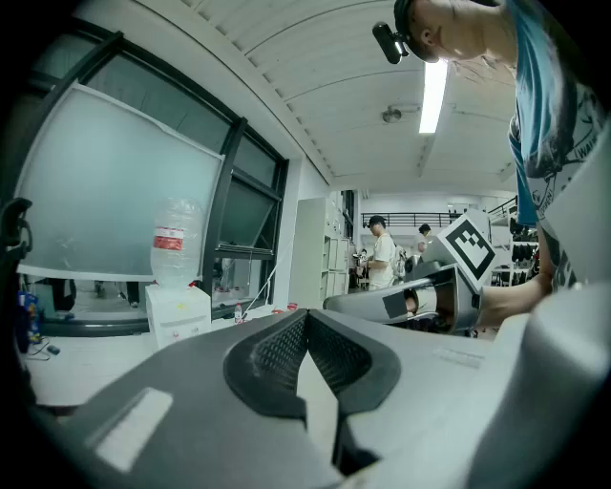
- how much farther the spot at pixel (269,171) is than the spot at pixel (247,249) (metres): 0.45
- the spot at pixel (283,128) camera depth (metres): 1.52
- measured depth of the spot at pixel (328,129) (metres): 1.76
